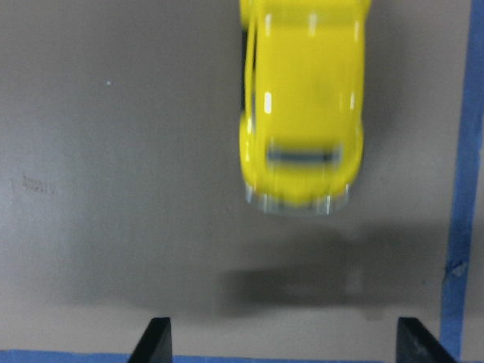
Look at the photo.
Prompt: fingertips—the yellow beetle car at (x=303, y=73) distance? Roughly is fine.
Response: ~10 cm

